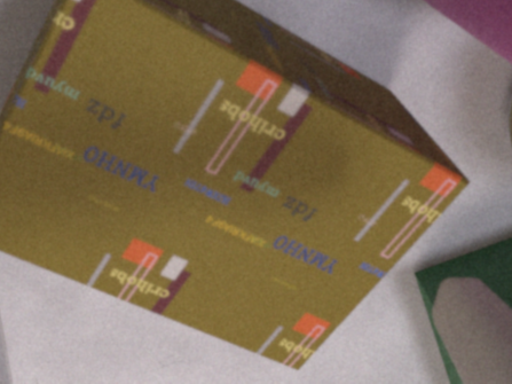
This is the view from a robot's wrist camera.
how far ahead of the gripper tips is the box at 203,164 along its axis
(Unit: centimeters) 4.3 centimeters
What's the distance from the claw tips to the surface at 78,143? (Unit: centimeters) 4.6 centimeters
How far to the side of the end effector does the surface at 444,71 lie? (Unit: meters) right by 0.094 meters
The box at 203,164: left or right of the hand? right
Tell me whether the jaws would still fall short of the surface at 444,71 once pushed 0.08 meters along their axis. yes
